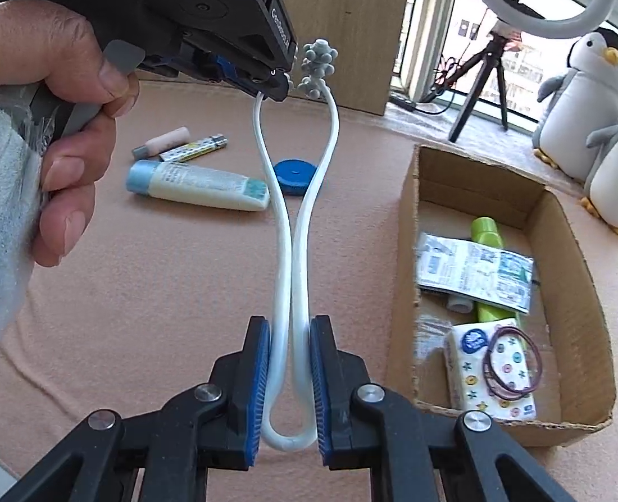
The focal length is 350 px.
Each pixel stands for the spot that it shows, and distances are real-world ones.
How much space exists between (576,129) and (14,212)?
0.677 metres

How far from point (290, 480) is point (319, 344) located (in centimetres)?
13.1

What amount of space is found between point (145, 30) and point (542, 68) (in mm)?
730

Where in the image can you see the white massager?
(298, 241)

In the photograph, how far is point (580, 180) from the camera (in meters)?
0.475

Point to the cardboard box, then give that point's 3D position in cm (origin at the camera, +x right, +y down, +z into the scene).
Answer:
(568, 238), at (25.5, -0.9, 27.0)

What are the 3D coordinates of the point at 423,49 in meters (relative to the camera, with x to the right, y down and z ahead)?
(0.206, -0.347, 0.505)

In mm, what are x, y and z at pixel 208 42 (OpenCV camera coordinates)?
(-34, -73, 101)

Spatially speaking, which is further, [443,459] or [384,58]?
[384,58]

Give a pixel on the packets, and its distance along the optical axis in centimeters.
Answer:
(475, 272), 26.5 centimeters

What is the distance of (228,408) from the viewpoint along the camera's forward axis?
7.6cm

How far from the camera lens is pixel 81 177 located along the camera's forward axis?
0.092 metres

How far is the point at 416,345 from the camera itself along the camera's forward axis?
17.4cm

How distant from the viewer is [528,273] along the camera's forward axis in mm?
255

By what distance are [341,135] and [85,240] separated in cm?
33.9

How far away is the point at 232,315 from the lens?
0.814 feet

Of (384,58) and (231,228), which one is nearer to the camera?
(231,228)

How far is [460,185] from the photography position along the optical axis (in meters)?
0.340

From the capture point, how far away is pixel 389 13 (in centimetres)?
41.2

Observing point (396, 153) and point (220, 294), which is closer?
point (220, 294)
